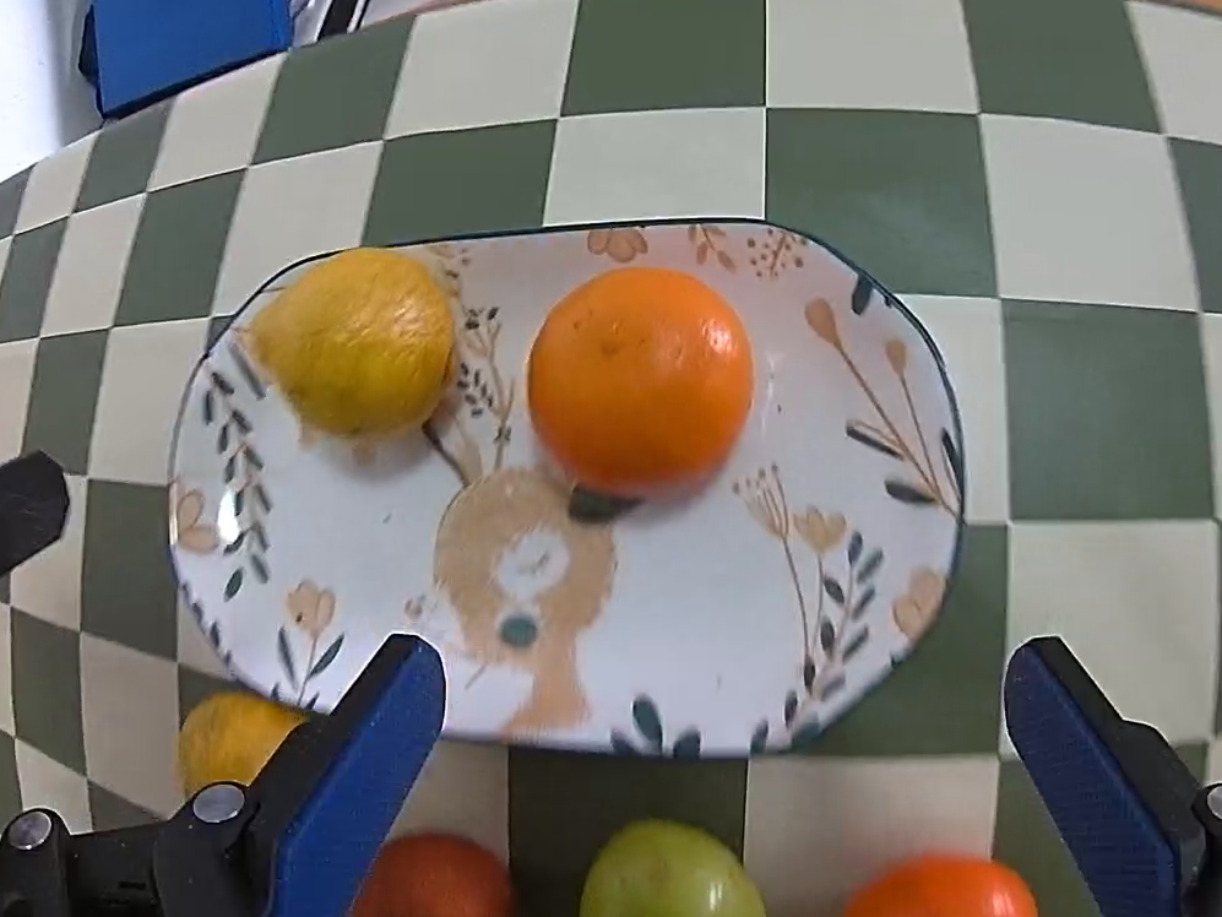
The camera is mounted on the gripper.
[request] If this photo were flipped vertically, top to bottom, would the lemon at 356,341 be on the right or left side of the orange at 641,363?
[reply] left
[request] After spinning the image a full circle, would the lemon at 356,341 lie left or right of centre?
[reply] left
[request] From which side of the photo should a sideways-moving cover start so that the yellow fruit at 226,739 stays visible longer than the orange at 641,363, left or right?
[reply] right
